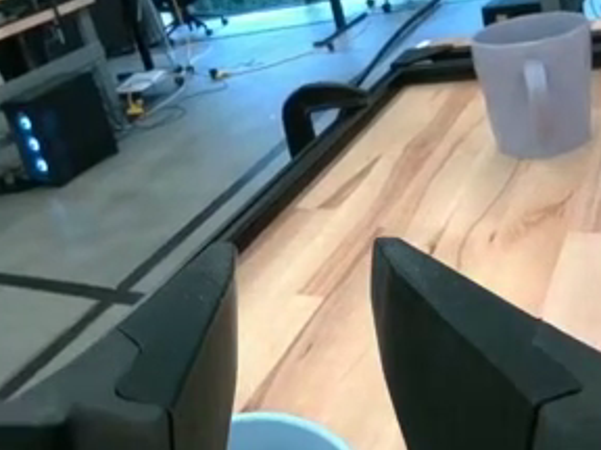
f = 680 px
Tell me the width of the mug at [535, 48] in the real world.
The width across the mug at [535, 48] works out to 8.3 cm.
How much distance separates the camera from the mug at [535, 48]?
The mug at [535, 48] lies at roughly 51.7 cm from the camera.
